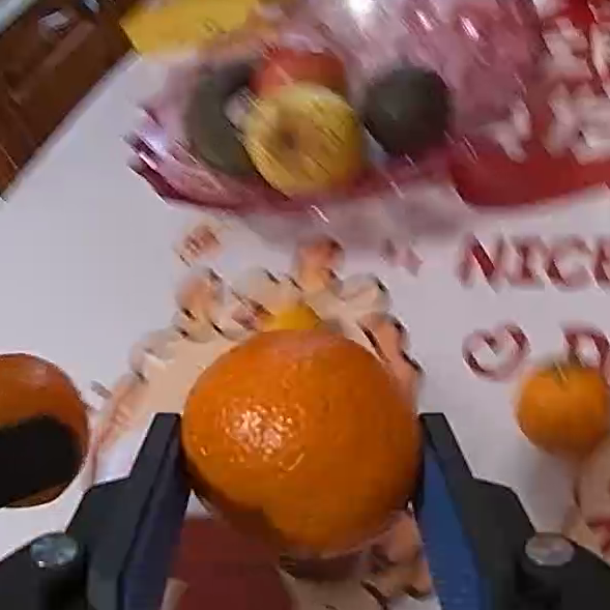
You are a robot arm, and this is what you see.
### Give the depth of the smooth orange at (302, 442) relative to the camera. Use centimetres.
10.4

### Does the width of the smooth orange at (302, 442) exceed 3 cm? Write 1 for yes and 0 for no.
1

